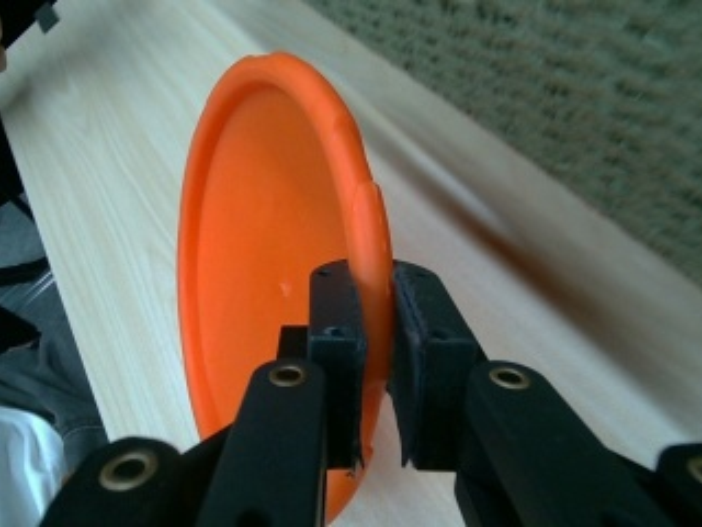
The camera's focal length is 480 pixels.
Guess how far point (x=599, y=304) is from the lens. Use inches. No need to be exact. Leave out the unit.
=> 7
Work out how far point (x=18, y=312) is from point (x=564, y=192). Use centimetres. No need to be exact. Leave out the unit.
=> 159
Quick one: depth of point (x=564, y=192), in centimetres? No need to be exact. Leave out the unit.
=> 21
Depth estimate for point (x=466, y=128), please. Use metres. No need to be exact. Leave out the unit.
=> 0.24
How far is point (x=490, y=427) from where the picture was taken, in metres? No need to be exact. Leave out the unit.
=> 0.06
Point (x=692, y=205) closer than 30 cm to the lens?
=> yes
